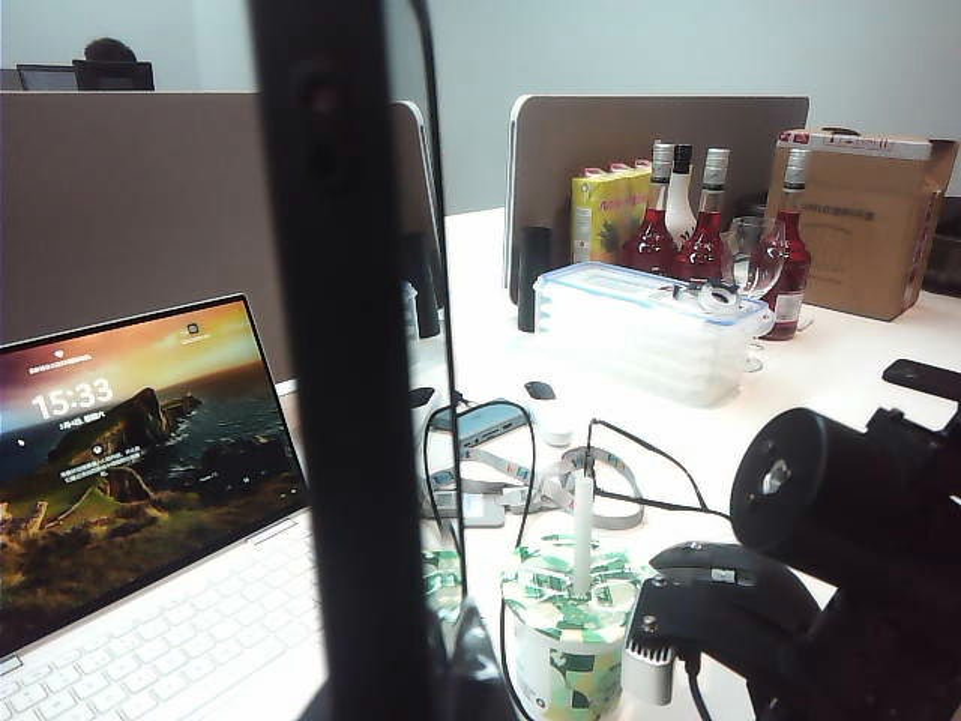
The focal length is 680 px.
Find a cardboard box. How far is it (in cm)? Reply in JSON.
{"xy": [876, 187], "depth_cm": 112.3}
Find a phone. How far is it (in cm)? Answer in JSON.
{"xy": [482, 424], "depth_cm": 74.4}
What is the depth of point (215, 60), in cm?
404.0
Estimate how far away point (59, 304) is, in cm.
60.8
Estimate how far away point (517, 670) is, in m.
0.417
